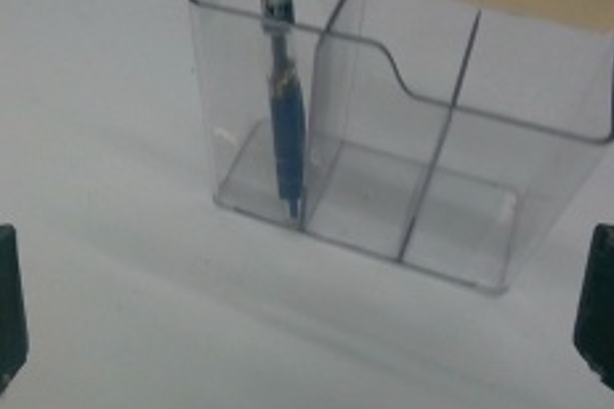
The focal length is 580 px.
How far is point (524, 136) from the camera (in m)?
0.16
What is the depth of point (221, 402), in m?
0.20
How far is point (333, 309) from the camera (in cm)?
22.3
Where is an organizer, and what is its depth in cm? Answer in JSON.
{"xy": [458, 43], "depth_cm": 21.7}
